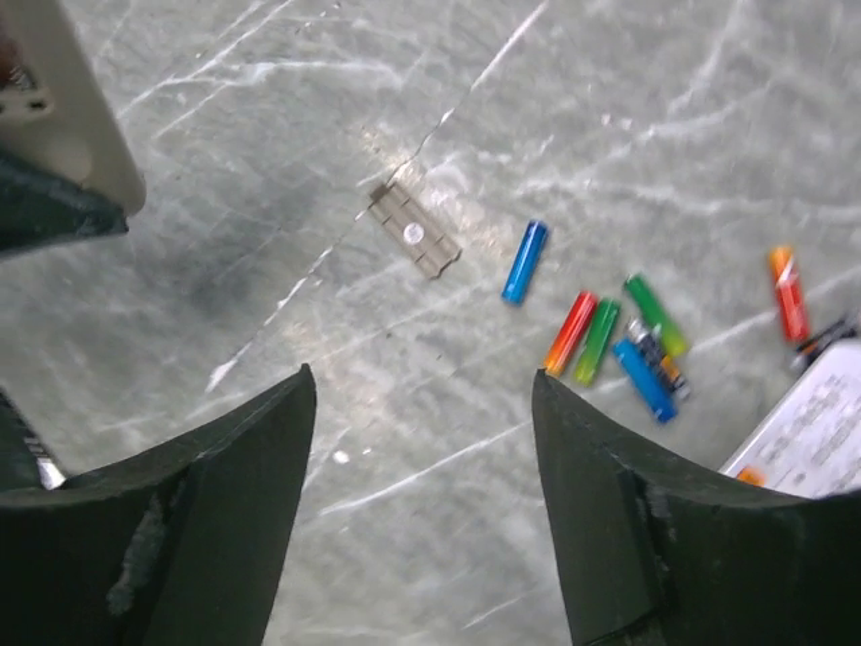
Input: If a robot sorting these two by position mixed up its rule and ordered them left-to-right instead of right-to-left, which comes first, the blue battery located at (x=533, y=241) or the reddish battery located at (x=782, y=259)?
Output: The blue battery.
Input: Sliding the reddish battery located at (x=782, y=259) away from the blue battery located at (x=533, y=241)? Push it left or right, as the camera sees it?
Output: Right.
